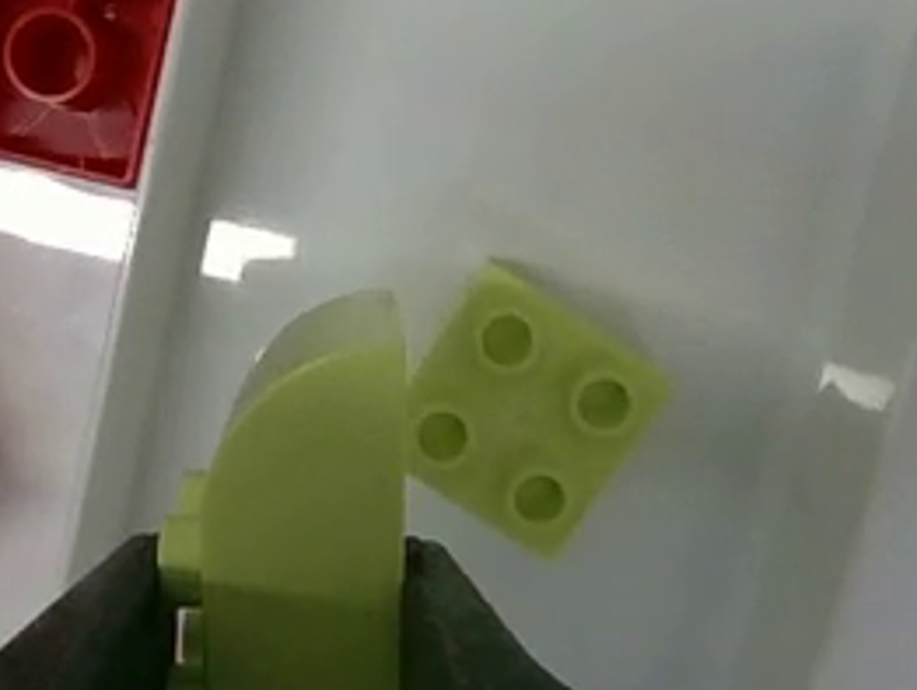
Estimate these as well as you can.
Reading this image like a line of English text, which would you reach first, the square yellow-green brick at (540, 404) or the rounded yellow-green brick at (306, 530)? the rounded yellow-green brick
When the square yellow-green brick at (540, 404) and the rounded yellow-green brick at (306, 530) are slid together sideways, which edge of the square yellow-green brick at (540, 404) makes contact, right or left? left
